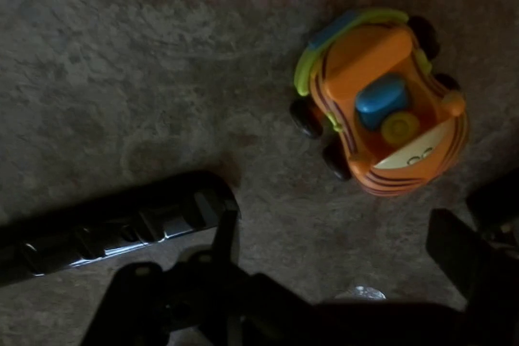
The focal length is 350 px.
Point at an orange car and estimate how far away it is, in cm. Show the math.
Pixel: (392, 106)
Endpoints: (328, 26), (438, 175)
Apparent size = sqrt((438 - 328)^2 + (175 - 26)^2) = 185 px
Physical size: about 10.8 cm
Depth = focal length * physical size / apparent size = 350 * 10.8 / 185 = 20.4 cm
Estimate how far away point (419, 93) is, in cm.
18.9
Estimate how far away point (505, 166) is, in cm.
28.5
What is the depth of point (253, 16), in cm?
21.7
